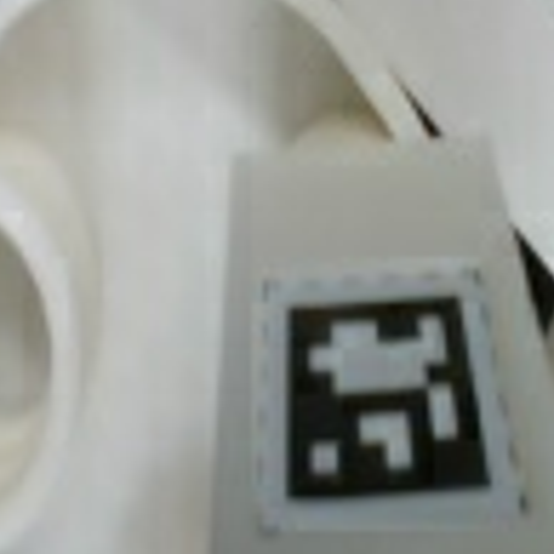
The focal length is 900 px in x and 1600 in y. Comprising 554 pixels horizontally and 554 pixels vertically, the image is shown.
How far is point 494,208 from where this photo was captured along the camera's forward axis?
0.099 metres

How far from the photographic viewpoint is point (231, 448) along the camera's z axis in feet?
0.275

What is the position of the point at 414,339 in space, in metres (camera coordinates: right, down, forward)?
(0.014, 0.004, 0.089)

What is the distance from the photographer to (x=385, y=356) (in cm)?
8.8

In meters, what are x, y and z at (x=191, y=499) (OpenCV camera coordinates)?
(-0.015, 0.023, 0.165)

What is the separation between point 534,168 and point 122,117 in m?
0.068

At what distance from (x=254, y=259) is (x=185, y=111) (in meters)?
0.061

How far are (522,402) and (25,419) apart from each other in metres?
0.101

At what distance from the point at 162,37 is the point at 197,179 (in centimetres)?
1.5

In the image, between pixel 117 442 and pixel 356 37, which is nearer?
pixel 356 37

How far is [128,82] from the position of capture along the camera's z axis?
153mm

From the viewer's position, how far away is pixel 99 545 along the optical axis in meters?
0.165

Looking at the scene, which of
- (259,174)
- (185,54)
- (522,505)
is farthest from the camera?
(185,54)

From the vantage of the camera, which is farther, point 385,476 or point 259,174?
point 259,174

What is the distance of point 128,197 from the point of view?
156 millimetres

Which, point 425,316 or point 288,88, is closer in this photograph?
point 425,316

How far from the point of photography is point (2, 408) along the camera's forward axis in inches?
6.32

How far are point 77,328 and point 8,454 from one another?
0.076 feet

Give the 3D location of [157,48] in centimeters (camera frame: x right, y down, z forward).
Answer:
(-2.0, -2.2, 15.2)

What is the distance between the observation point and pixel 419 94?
5.19 inches

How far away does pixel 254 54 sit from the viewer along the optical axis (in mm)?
152

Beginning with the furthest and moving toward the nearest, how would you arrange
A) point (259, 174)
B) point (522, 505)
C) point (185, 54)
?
point (185, 54), point (259, 174), point (522, 505)

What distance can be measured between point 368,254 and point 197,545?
79 millimetres
